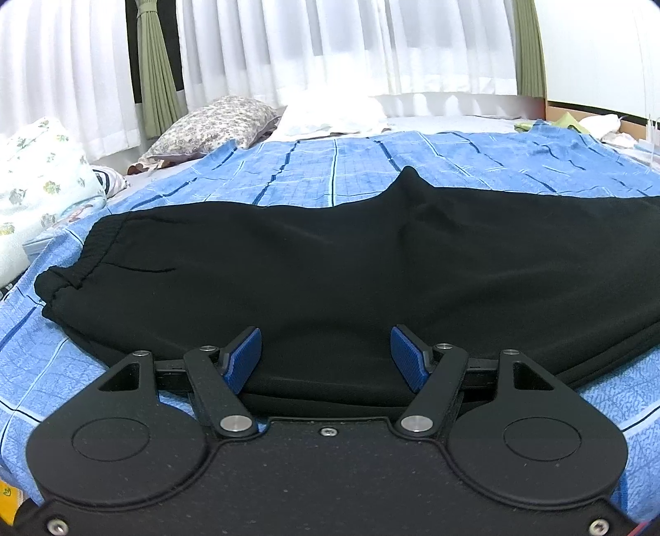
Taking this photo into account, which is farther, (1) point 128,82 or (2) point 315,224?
(1) point 128,82

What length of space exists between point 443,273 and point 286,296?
10.4 centimetres

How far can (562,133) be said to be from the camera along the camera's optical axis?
0.663 metres

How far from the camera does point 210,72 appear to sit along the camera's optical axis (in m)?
1.541

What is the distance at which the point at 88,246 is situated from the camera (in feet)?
0.858

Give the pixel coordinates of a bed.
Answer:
(371, 165)

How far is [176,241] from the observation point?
266mm

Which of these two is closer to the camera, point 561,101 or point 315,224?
point 315,224

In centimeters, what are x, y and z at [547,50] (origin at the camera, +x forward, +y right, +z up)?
(110.6, 122.4, 116.3)

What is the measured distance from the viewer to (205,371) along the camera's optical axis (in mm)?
81

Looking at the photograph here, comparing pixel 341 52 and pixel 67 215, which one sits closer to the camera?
pixel 67 215

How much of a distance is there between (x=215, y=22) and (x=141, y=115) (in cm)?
73.9

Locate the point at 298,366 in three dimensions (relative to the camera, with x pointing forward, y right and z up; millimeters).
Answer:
(141, -15, -52)

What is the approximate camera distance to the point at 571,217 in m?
0.244

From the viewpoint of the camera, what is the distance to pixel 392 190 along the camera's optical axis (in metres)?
0.308

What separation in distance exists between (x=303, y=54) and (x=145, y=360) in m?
1.854

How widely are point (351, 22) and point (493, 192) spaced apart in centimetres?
163.8

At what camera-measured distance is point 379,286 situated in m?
0.196
